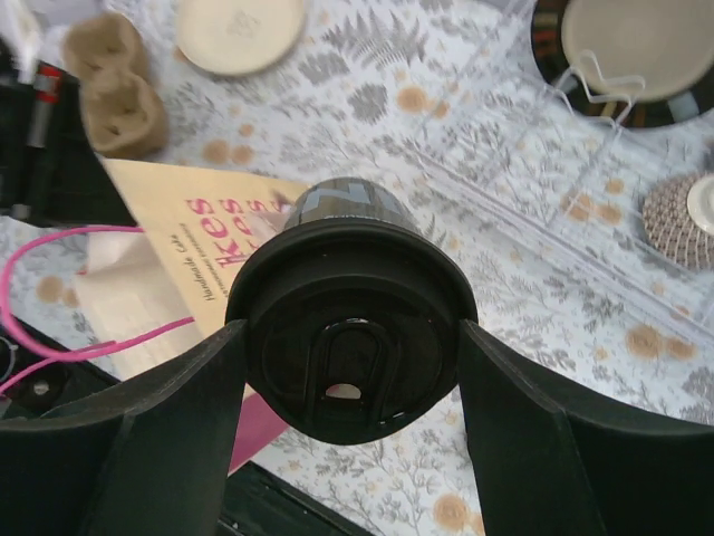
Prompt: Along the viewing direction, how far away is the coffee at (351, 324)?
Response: ~0.136 meters.

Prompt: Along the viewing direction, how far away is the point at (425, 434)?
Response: ~0.524 meters.

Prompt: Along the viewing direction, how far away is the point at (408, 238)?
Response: ~0.137 meters.

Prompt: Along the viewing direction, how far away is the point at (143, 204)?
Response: ~0.326 meters.

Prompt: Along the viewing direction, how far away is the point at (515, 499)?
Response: ~0.092 meters.

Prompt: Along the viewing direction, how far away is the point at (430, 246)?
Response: ~0.140 meters.

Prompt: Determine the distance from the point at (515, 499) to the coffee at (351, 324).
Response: ~0.065 meters.

